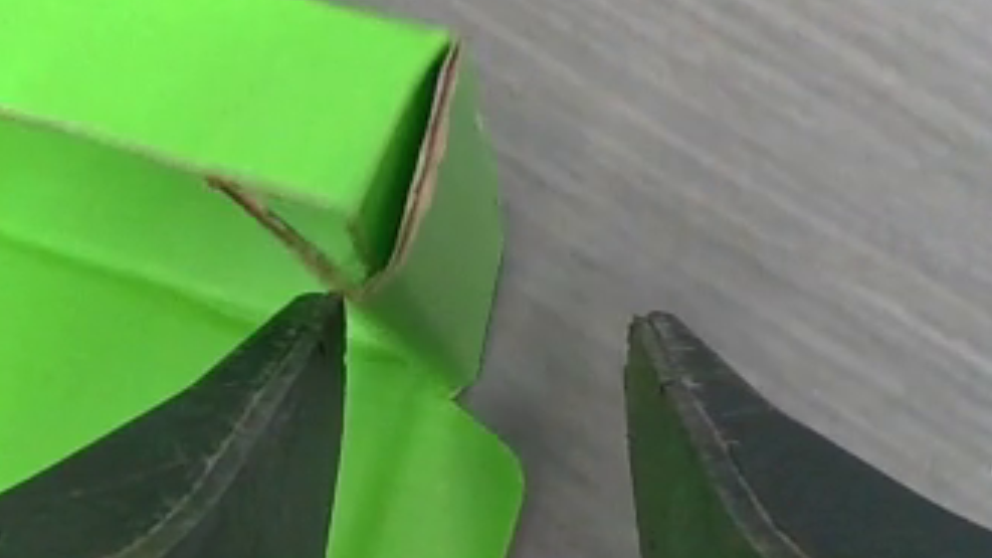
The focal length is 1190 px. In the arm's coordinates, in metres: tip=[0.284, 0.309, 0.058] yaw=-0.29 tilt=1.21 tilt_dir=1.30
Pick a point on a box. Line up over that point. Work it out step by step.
Box: pixel (31, 161)
Going straight down, the gripper lands at: (493, 380)
Error right in the picture ~ -0.076 m
Error up in the picture ~ 0.036 m
Picture right, in the arm's axes = (cos(yaw), sin(yaw)) = (cos(-0.29), sin(-0.29)) = (0.958, -0.286)
Picture up, in the arm's axes = (-sin(yaw), cos(yaw)) = (0.286, 0.958)
Move = error right * picture right + error up * picture up = -0.076 * (0.958, -0.286) + 0.036 * (0.286, 0.958) = (-0.063, 0.056) m
New position = tip + move = (0.284, 0.309) + (-0.063, 0.056) = (0.221, 0.365) m
Length of the move = sqrt((-0.063)**2 + 0.056**2) = 0.084 m
Lined up before the move (within 0.02 m)? 0.084 >= 0.02, so no
